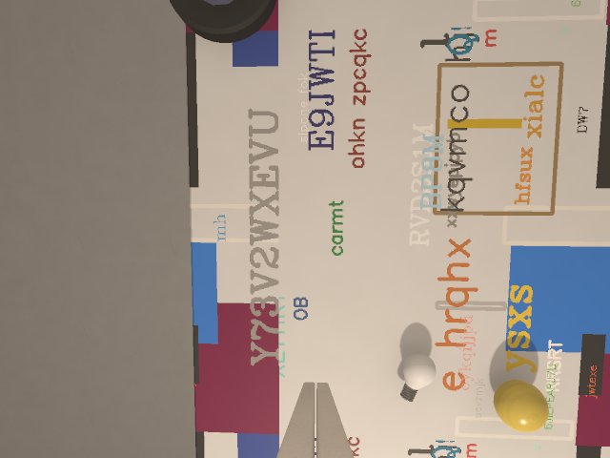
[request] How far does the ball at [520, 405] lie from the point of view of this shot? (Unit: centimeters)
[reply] 28.8 centimeters
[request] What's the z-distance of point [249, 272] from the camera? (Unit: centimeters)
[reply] 32.7 centimeters
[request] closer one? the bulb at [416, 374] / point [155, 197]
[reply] The bulb at [416, 374]
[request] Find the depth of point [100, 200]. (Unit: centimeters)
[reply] 116.0 centimeters
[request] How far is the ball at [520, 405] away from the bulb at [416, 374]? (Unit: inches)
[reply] 3.2 inches
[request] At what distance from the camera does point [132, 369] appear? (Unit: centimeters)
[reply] 120.5 centimeters
